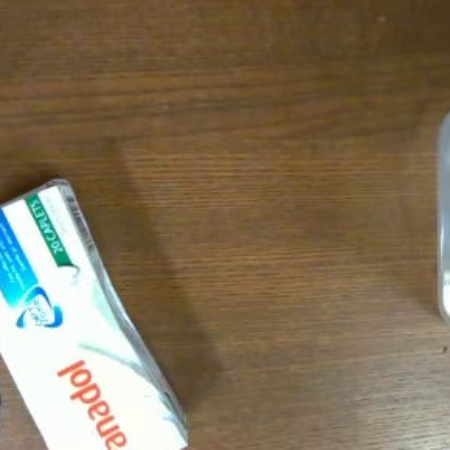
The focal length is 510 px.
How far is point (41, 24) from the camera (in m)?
0.230
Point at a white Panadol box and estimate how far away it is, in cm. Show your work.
Location: (96, 393)
Endpoints: (8, 367), (123, 310)
Size in the image = sqrt((123 - 8)^2 + (367 - 310)^2) = 128 px
Actual size: about 4.7 cm
Depth = focal length * actual size / size in the image = 510 * 4.7 / 128 = 18.7 cm
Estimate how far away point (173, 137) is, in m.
0.237
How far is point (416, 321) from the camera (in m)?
0.250
